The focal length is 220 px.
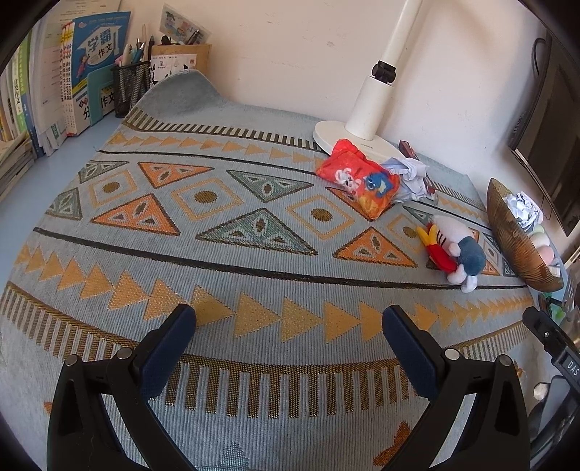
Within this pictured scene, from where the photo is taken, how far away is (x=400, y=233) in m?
0.20

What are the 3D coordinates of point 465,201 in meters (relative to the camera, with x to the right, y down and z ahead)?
(0.344, -0.077, 0.324)

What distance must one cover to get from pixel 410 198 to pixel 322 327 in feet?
0.56

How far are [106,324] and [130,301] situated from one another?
0.02m

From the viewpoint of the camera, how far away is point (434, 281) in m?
0.17

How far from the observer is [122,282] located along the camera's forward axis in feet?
0.36

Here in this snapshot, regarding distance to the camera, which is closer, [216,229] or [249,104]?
[216,229]

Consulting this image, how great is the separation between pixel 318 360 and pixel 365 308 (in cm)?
5.0

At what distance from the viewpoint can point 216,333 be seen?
109 mm

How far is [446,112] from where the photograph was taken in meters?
0.30

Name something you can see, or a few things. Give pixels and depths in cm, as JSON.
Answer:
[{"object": "patterned mat", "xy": [253, 254], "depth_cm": 14.8}]

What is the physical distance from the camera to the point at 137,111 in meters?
0.21

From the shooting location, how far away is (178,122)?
0.837 ft

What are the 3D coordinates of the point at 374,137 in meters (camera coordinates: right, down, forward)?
(0.146, -0.177, 0.326)

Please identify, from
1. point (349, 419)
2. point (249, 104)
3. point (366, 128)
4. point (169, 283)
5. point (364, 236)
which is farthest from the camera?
point (249, 104)

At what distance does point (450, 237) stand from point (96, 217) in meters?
0.32

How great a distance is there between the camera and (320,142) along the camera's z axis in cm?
26.6

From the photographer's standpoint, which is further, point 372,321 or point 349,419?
point 372,321
